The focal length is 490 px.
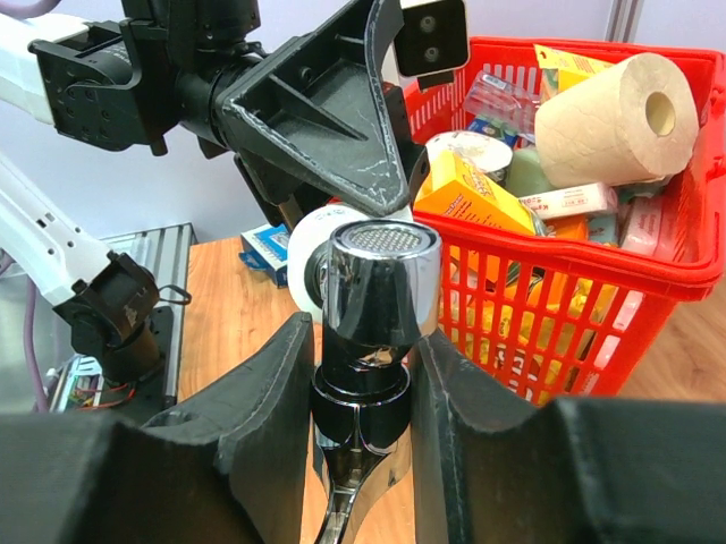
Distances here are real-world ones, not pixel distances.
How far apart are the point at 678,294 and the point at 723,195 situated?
100 millimetres

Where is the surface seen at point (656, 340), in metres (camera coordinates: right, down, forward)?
(0.331, 0.077, 0.548)

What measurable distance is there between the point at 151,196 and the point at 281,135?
658 mm

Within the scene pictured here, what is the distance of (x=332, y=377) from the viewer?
0.13 metres

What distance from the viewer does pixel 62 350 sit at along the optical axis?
0.60 meters

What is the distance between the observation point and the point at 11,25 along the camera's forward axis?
0.30m

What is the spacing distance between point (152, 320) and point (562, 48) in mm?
630

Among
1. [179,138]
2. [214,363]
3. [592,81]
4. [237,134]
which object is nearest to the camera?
[237,134]

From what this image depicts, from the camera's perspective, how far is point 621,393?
19.63 inches

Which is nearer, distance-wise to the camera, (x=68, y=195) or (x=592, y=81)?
(x=592, y=81)

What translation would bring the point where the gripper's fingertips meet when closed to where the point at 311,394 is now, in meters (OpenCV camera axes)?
(-0.007, 0.016, -0.020)

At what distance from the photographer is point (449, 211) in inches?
17.51

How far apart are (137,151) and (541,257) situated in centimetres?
62.7

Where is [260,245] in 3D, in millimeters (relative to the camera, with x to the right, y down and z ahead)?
(-147, -39, 699)

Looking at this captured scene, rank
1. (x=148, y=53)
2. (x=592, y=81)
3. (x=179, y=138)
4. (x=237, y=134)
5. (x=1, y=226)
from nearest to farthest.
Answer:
(x=237, y=134)
(x=148, y=53)
(x=1, y=226)
(x=592, y=81)
(x=179, y=138)

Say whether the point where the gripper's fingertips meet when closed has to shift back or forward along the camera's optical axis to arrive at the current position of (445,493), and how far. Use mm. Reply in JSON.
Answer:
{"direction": "back", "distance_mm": 70}

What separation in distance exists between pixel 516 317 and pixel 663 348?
0.870 ft

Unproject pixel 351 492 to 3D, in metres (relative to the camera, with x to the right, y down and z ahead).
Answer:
(-0.003, 0.058, 0.128)

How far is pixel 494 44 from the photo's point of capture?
0.66 metres

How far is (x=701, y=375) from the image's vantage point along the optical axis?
1.666ft

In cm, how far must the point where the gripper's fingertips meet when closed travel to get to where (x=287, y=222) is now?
11.5

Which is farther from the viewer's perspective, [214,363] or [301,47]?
[214,363]

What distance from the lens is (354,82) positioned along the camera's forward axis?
202 millimetres

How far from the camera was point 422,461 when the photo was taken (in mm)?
110

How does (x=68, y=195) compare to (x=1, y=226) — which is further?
(x=68, y=195)

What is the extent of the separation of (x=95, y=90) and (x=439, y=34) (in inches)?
7.85

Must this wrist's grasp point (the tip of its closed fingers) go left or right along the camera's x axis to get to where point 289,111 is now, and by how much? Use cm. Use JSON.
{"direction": "left", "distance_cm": 2.3}
